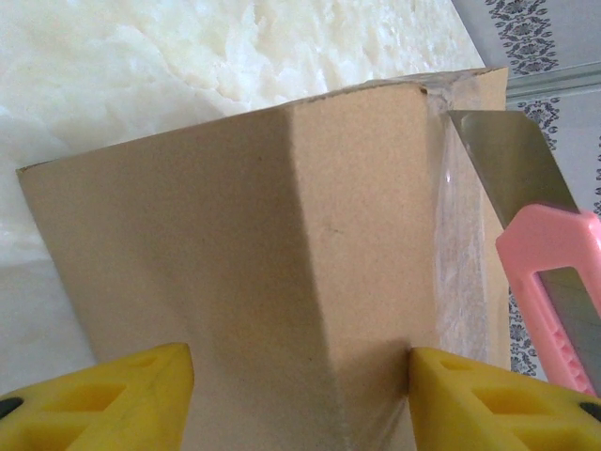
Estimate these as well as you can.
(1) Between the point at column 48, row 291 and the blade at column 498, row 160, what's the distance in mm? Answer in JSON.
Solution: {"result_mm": 194}
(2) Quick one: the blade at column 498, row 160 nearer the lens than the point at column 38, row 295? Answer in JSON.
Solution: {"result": true}
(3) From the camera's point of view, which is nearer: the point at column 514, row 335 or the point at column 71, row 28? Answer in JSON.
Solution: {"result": "point at column 71, row 28"}
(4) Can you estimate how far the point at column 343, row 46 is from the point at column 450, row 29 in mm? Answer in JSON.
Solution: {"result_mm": 299}
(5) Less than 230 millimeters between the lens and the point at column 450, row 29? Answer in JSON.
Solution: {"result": false}
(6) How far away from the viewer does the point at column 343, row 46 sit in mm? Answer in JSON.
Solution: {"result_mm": 342}
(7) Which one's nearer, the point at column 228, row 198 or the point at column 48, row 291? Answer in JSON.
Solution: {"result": "point at column 228, row 198"}
